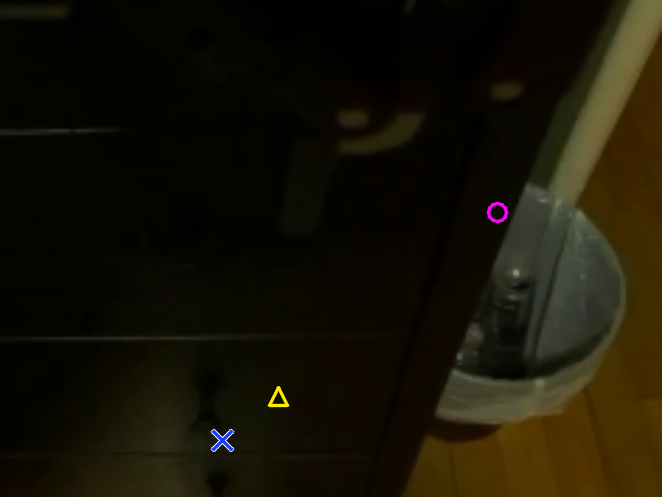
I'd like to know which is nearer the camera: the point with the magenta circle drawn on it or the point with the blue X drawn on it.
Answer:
the point with the magenta circle drawn on it
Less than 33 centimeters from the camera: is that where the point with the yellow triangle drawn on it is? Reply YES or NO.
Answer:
NO
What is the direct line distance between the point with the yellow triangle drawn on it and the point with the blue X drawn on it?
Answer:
around 10.0 centimeters
